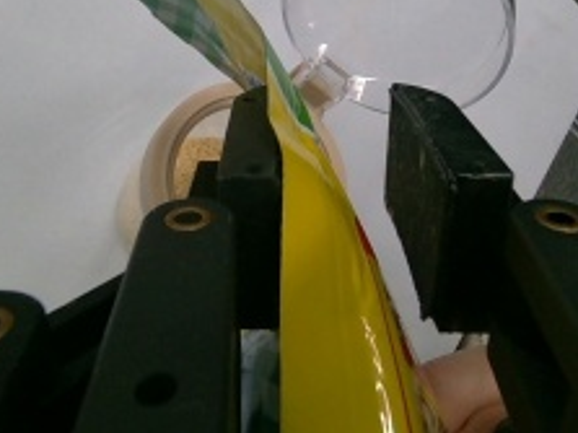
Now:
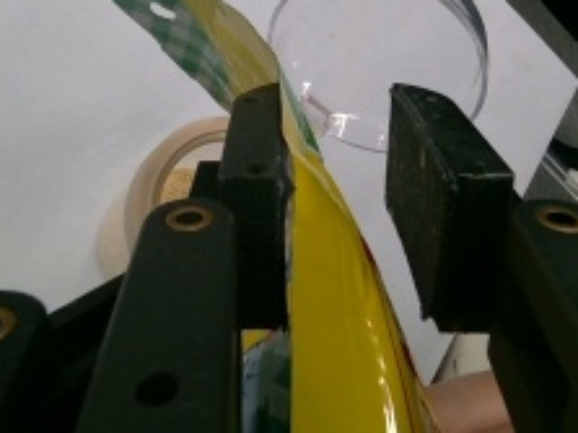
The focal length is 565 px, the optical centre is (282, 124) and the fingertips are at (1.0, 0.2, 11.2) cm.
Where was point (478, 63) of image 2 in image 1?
[504, 22]
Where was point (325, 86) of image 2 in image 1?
[342, 49]
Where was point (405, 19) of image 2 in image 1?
out of view
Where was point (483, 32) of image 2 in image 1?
out of view
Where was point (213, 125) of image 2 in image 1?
[225, 92]
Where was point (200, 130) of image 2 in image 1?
[214, 97]
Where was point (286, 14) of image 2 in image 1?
out of view
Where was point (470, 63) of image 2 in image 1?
[496, 22]
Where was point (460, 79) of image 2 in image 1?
[484, 38]
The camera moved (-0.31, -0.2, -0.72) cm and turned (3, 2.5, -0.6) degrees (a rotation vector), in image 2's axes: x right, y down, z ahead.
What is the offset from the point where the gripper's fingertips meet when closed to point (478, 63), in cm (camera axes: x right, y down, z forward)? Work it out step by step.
Match in image 1: (504, 22)
Lens distortion: small
Corrected for the turn = (504, 22) rotated by (-3, -2.5, 0.6) degrees = (475, 56)
Disparity in y = 56 - 63 = -7 px, too small to triangulate
Depth by eye ~ 18.8 cm
Right of the camera = (x - centre x) * depth / focal length = (478 - 282) * 18.8 / 565 = 6.5 cm
Down from the camera = (y - centre y) * depth / focal length = (63 - 124) * 18.8 / 565 = -2.0 cm
Offset = (right, down, depth) - fingertips = (6.5, -2.0, 18.8) - (1.0, 0.2, 11.2) = (5.5, -2.2, 7.6) cm
Would the fingertips close on that exact spot? no
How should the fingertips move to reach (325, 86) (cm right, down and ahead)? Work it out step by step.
Match in image 1: (342, 49)
Lens distortion: small
Corrected for the turn = (342, 49) rotated by (-3, -2.5, 0.6) degrees = (318, 80)
Disparity in x = 318 - 325 = -7 px, too small to triangulate
Depth by eye ~ 22.1 cm
Right of the camera = (x - centre x) * depth / focal length = (325 - 282) * 22.1 / 565 = 1.7 cm
Down from the camera = (y - centre y) * depth / focal length = (86 - 124) * 22.1 / 565 = -1.5 cm
Offset = (right, down, depth) - fingertips = (1.7, -1.5, 22.1) - (1.0, 0.2, 11.2) = (0.7, -1.7, 10.9) cm
Would the fingertips close on that exact spot? no
